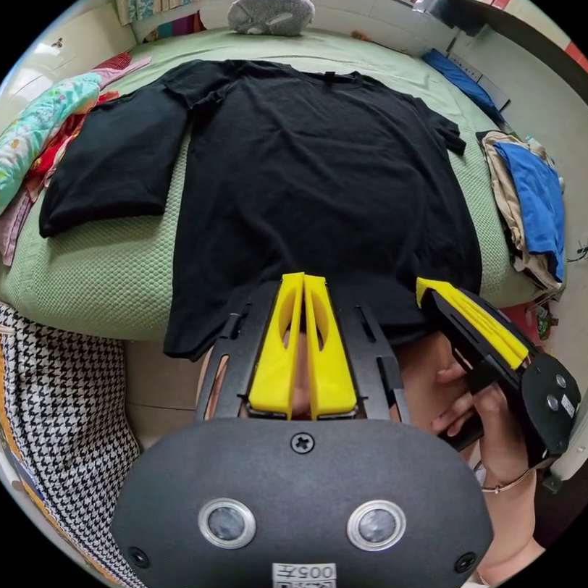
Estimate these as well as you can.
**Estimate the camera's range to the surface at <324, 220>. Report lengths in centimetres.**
25.7cm.

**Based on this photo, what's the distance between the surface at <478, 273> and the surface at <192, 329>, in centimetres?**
46.7cm.

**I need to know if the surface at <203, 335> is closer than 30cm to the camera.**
Yes.

